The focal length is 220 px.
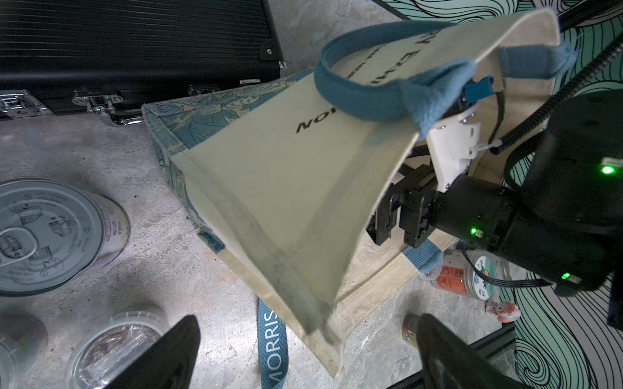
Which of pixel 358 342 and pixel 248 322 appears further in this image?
pixel 358 342

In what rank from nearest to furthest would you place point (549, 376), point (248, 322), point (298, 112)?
1. point (298, 112)
2. point (248, 322)
3. point (549, 376)

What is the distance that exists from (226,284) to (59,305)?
5.86 inches

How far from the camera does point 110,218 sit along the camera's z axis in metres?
0.18

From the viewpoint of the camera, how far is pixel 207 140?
0.16 meters

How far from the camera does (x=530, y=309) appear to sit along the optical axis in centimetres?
60.3

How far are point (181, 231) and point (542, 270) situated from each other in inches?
13.25

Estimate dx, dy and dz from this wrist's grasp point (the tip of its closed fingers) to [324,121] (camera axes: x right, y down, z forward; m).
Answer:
(0.009, -0.091, 0.028)

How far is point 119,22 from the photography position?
0.20 m

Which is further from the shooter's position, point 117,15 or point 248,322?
point 248,322

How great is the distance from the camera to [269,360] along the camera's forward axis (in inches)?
11.01

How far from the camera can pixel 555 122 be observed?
13.8 centimetres

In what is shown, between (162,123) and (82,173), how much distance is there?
0.10 metres

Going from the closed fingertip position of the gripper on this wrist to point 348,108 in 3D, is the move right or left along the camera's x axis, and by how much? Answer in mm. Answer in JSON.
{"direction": "right", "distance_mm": 21}

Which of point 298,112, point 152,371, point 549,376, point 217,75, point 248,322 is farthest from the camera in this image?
point 549,376

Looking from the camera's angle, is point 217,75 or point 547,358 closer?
point 217,75

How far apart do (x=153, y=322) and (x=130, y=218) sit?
0.11 metres

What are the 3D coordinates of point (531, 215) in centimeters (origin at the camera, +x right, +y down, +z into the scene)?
(17.1, 1.2, 16.6)

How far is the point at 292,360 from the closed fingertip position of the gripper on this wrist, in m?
0.26

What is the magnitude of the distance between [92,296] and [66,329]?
0.03 meters

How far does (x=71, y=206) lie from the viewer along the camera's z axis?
0.16m

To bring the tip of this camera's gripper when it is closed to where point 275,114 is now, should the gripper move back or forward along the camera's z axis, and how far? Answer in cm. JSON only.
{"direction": "forward", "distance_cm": 5.0}

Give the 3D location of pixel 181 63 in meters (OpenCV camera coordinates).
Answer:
(-0.125, -0.125, 0.216)

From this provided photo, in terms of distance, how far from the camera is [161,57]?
20.8cm

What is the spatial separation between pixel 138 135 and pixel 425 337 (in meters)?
0.31

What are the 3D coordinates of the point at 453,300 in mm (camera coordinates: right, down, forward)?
(330, 216, 493)

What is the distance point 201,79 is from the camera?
22.9cm
